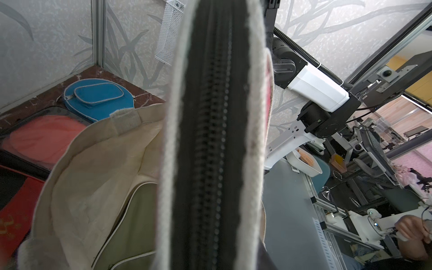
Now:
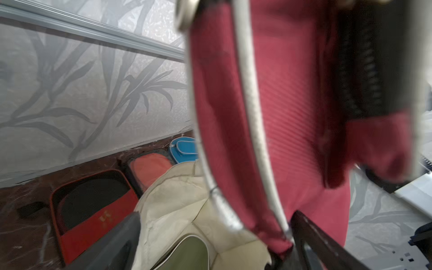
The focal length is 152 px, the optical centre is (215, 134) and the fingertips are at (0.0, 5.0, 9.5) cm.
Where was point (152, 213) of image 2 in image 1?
[77, 198]
